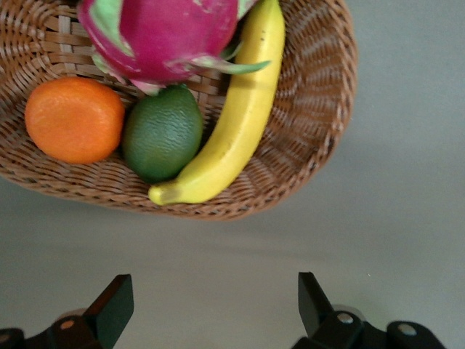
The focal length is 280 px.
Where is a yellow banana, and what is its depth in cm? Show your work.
Location: (231, 145)
Edge pixels: (183, 202), (284, 24)
Apparent size = sqrt((284 - 183)^2 + (202 - 24)^2) = 205 px
Physical size: about 17.0 cm
Depth = focal length * physical size / apparent size = 280 * 17.0 / 205 = 23.2 cm
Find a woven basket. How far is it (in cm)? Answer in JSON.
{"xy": [46, 43], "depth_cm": 24.0}
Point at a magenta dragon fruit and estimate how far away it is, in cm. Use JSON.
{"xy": [152, 43], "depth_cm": 17.1}
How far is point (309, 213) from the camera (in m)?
0.357
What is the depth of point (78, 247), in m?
0.319
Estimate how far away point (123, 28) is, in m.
0.166
